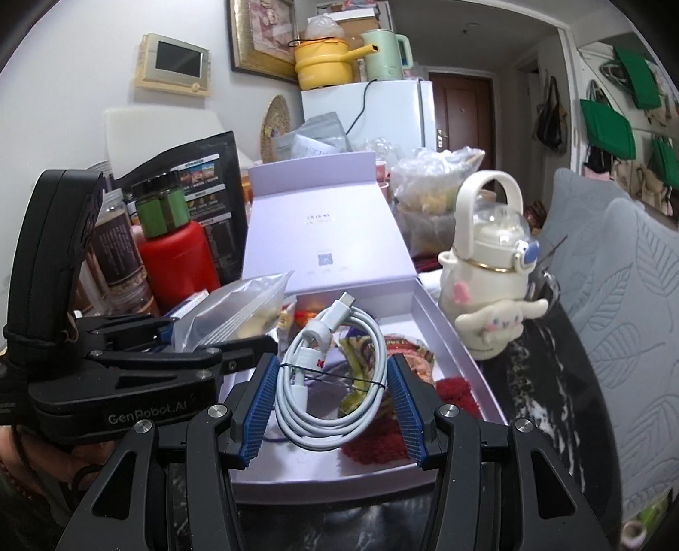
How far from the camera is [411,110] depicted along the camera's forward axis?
32.15 inches

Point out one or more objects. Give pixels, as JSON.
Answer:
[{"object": "coiled white cable", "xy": [326, 374]}, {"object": "snack packets", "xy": [405, 349]}]

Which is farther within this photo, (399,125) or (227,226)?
(399,125)

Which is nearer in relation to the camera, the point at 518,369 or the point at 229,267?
the point at 518,369

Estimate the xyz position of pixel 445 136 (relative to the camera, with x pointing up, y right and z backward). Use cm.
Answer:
(197.3, 149.2, -314.2)

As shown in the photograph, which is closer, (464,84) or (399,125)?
(399,125)

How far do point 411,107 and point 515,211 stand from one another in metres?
0.828

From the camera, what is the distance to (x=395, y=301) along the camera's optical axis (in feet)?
1.098

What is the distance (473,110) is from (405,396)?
4038 mm

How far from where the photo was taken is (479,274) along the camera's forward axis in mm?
214

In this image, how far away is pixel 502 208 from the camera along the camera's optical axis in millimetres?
212

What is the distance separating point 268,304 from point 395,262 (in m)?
0.215

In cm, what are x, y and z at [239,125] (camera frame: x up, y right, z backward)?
(46.7, -30.5, -68.0)

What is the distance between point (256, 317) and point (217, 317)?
25 mm

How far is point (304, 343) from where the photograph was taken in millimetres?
125

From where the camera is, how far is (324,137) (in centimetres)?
55.0

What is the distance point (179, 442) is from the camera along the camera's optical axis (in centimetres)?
5.8

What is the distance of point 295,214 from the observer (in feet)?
1.320
